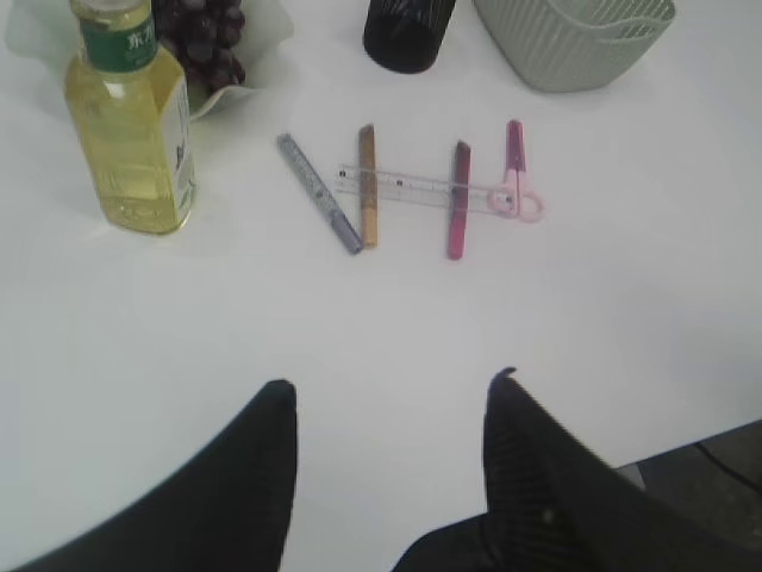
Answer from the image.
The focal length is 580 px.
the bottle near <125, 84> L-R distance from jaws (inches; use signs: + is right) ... -6
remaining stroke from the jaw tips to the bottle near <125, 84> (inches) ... 10
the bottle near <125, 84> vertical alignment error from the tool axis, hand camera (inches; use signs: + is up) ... 2
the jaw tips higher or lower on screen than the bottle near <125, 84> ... lower
